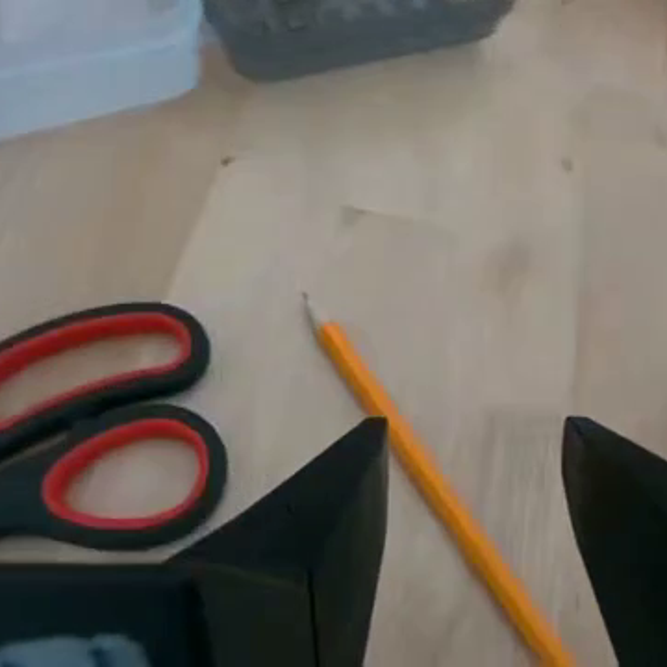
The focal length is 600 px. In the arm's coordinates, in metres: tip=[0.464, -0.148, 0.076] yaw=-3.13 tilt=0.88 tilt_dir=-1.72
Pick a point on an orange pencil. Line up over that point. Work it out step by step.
Orange pencil: at (477, 547)
Spot straight below the gripper: (403, 526)
Error right in the picture ~ 0.022 m
Error up in the picture ~ -0.006 m
Picture right, in the arm's axes = (cos(yaw), sin(yaw)) = (cos(-3.13), sin(-3.13)) = (-1.000, -0.012)
Picture up, in the arm's axes = (-sin(yaw), cos(yaw)) = (0.012, -1.000)
Move = error right * picture right + error up * picture up = 0.022 * (-1.000, -0.012) + (-0.006) * (0.012, -1.000) = (-0.022, 0.006) m
Goal = tip + move = (0.464, -0.148) + (-0.022, 0.006) = (0.442, -0.142) m
Distance to move = sqrt((-0.022)**2 + 0.006**2) = 0.023 m
Lined up before moving (within 0.02 m)? 0.023 >= 0.02, so no
